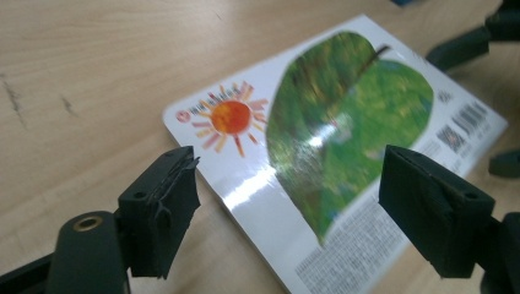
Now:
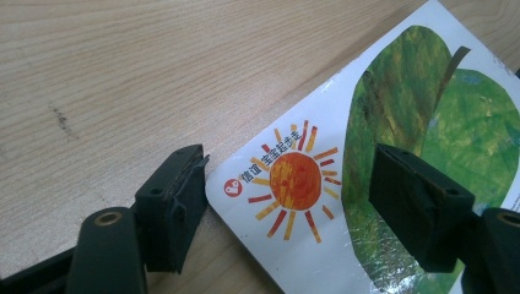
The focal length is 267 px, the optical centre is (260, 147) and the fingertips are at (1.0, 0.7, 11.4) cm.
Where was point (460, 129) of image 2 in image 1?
[376, 97]
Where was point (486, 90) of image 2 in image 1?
[404, 74]
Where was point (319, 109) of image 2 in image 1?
[256, 75]
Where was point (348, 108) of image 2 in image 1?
[280, 77]
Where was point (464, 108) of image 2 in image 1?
[381, 84]
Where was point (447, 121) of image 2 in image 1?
[364, 91]
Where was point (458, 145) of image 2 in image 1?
[373, 107]
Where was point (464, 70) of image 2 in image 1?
[385, 61]
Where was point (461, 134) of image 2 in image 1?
[377, 100]
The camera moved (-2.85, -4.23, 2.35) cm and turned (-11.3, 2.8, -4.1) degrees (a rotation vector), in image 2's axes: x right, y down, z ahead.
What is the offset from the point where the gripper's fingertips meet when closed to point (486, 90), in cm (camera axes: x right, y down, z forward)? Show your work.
In image 1: (404, 74)
Lens distortion: small
Corrected for the turn = (404, 74) rotated by (11.3, -2.8, 4.1) degrees = (404, 27)
Disparity in x = 404 - 486 = -82 px
Pixels from centre = 404 - 260 = 144 px
Depth = (focal length * move right - pixels from centre * move ahead) / disparity = (267 * (-2.85) - 144 * 2.35) / (-82) = (-760.95 - 338.4) / (-82) = -1099.35 / (-82) = 13.4 cm
Right of the camera: about 11.5 cm
Down from the camera: about -2.9 cm
From the fingertips = (right, down, depth) - fingertips = (11.5, -2.9, 13.4) - (1.0, 0.7, 11.4) = (10.5, -3.6, 2.0) cm
Between the fingers? no
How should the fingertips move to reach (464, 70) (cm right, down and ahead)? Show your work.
In image 1: (385, 61)
Lens distortion: small
Corrected for the turn = (385, 61) rotated by (11.3, -2.8, 4.1) degrees = (387, 11)
Disparity in x = 387 - 464 = -77 px
Pixels from centre = 387 - 260 = 127 px
Depth = (focal length * move right - pixels from centre * move ahead) / disparity = (267 * (-2.85) - 127 * 2.35) / (-77) = (-760.95 - 298.45) / (-77) = -1059.4 / (-77) = 13.8 cm
Right of the camera: about 10.7 cm
Down from the camera: about -4.0 cm
From the fingertips = (right, down, depth) - fingertips = (10.7, -4.0, 13.8) - (1.0, 0.7, 11.4) = (9.7, -4.7, 2.4) cm
Between the fingers? no
